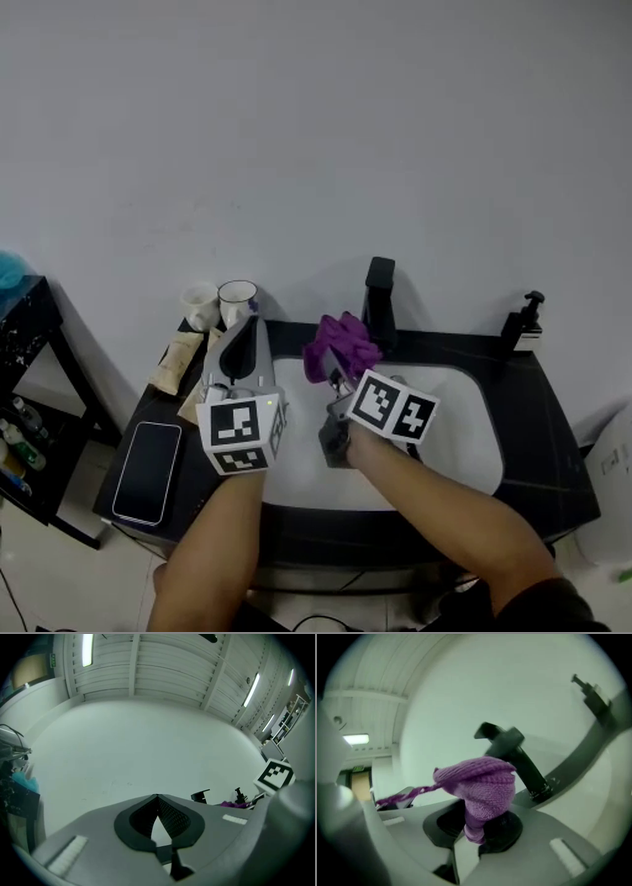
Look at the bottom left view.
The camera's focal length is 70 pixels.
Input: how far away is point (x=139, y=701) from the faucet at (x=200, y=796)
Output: 149.1 centimeters
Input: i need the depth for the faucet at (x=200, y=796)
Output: 23.6 centimeters
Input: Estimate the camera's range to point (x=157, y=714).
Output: 79.4 centimeters
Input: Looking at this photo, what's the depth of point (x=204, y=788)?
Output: 33.9 centimeters
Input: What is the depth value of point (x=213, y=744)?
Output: 63.5 centimeters
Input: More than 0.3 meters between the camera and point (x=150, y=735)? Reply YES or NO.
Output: YES
